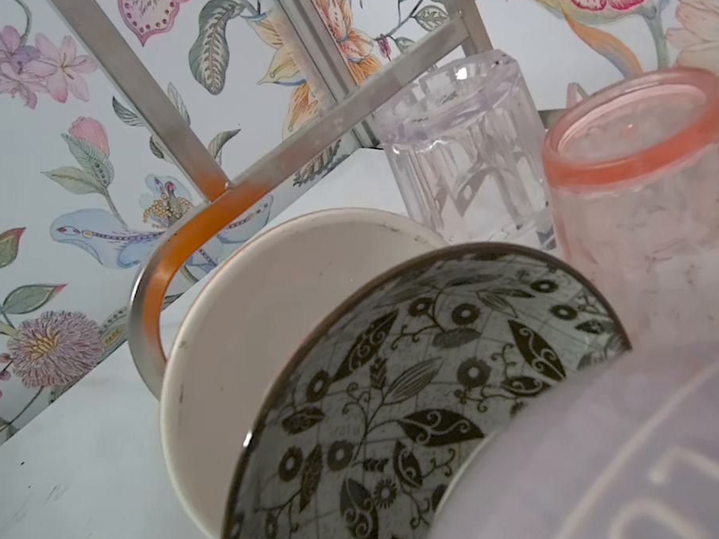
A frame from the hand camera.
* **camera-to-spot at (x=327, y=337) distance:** 5 inches
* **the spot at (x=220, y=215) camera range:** 9 inches
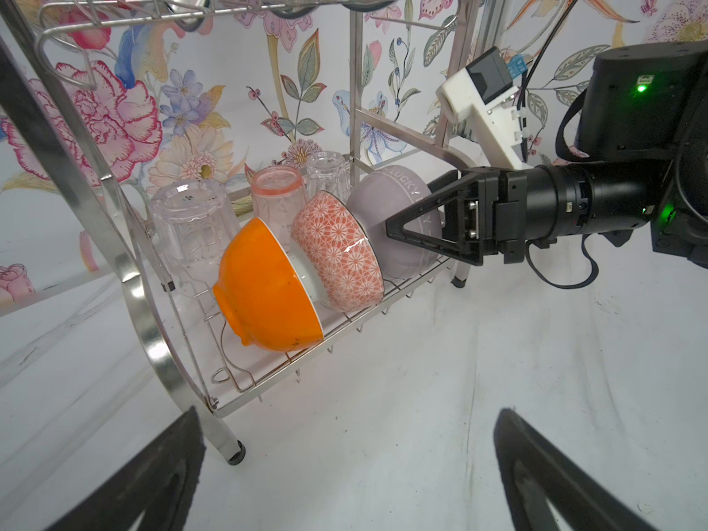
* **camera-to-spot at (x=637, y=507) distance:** 10 inches
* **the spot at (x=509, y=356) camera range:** 13 inches
